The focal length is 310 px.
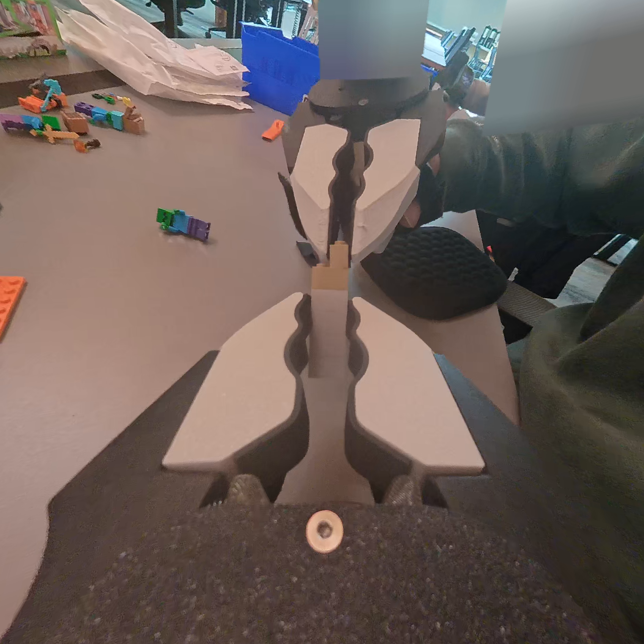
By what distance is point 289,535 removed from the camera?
49 mm

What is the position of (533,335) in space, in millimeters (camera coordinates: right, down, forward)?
(219, 14, 309)

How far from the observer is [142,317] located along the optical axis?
20.9cm

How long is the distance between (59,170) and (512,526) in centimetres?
39.4

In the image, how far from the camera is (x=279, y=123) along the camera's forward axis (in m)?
0.49

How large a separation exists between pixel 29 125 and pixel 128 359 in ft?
0.94

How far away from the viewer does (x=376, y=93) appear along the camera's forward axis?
175mm

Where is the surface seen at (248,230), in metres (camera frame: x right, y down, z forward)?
(-0.072, -0.091, 0.306)

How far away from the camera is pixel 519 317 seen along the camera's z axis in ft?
1.37

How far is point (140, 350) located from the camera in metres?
0.19

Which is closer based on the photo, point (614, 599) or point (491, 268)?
point (614, 599)

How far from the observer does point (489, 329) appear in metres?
0.31

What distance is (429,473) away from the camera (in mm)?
62

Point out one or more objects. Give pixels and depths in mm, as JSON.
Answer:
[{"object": "blue bin", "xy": [277, 63], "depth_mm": 519}, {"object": "grey table", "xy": [131, 311], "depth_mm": 210}]

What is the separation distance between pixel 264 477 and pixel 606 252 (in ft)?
11.03

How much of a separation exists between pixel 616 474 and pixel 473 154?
267mm

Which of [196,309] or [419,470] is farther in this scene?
[196,309]
